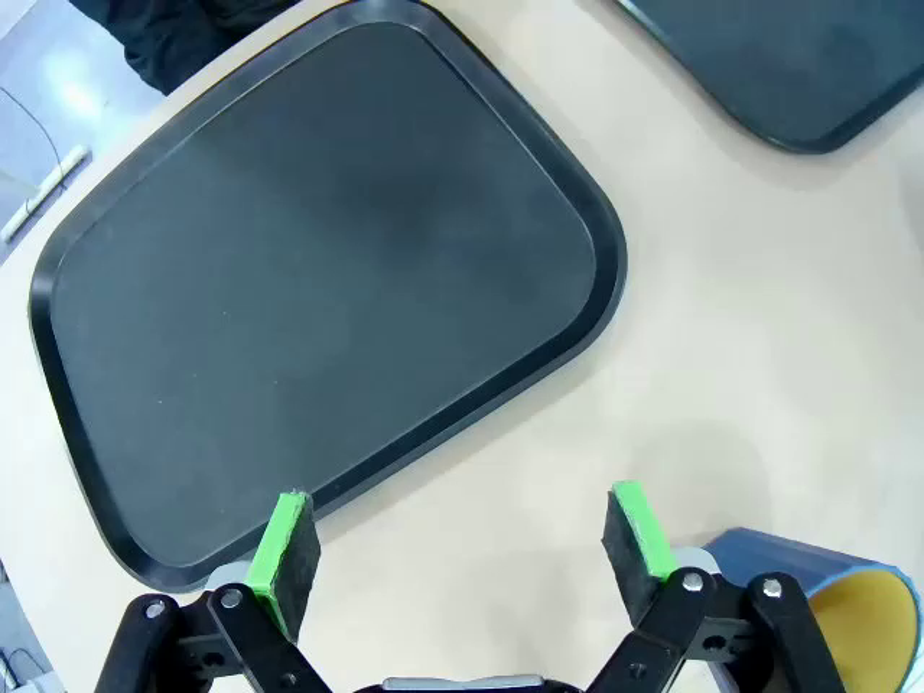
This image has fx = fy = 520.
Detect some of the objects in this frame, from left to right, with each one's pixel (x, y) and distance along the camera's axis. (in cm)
1. black serving tray: [363, 241], 26.7 cm
2. black serving tray: [800, 75], 25.2 cm

